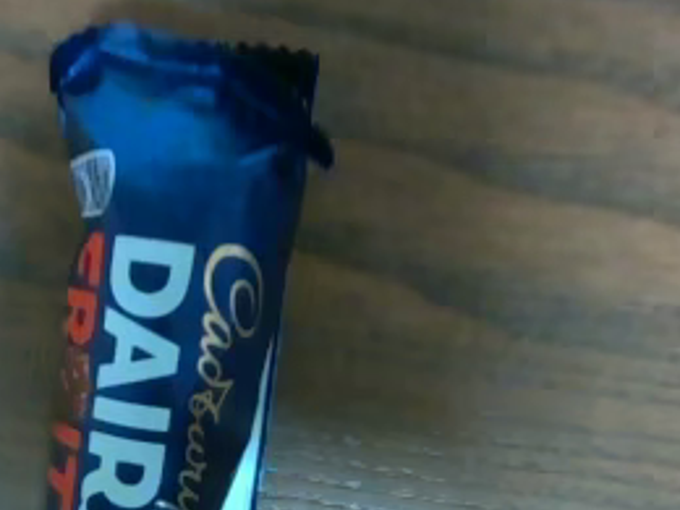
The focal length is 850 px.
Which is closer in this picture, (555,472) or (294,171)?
(294,171)

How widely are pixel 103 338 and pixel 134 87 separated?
3.0 cm

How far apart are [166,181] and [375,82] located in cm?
4.1

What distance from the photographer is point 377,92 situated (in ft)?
0.409

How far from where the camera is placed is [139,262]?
0.308ft

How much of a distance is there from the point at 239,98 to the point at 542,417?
0.065 meters

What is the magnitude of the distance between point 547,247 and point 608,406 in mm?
24

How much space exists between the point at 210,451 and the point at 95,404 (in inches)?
0.56

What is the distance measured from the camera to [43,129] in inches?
4.63

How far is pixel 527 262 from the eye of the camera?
12.9 cm

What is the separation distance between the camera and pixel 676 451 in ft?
0.435

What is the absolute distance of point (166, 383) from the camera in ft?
0.306

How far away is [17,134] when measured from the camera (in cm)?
11.7

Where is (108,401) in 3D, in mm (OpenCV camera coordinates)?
(-26, 16, 92)

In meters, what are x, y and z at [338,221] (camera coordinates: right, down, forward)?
(-0.001, -0.005, 0.124)

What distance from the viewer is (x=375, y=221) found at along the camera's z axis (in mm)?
125

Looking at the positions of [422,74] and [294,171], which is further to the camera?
[422,74]

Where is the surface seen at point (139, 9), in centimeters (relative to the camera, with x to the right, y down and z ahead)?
(-2.9, -3.5, 11.9)

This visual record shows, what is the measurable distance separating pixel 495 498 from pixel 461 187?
45 millimetres

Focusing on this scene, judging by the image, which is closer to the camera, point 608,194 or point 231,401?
point 231,401

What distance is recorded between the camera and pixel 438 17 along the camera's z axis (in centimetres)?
12.6
